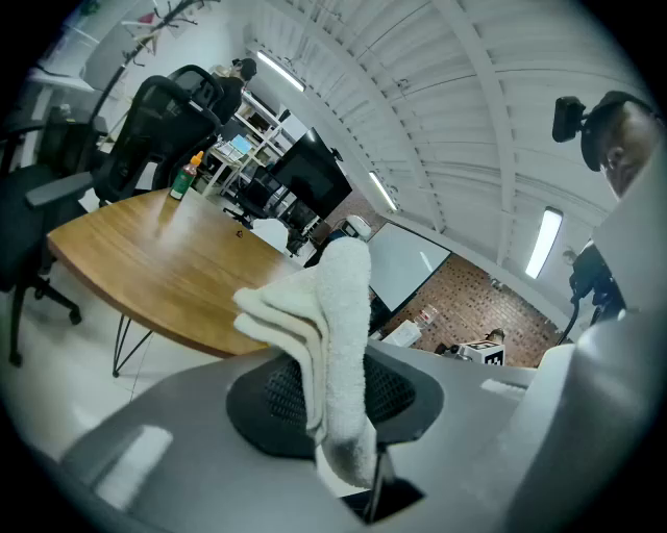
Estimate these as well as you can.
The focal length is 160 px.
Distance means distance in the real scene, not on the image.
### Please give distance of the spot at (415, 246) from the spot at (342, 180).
142.4 cm.

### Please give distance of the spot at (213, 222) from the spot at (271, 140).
353.7 cm.

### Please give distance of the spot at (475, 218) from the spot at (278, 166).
319.5 cm.

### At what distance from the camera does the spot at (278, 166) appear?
152.3 cm.

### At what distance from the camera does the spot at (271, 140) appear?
277.1 cm.

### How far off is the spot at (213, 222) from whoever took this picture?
48.6 cm.

